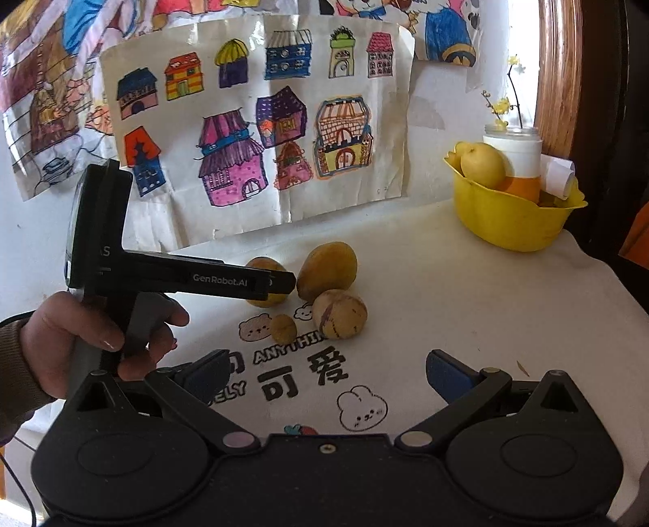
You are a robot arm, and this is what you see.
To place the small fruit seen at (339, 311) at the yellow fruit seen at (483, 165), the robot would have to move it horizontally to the right in the image.
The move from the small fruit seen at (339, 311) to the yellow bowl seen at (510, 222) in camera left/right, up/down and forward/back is 8.3 inches to the right, 3.9 inches up and 2.0 inches forward.
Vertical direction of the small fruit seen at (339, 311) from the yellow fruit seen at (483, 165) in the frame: down
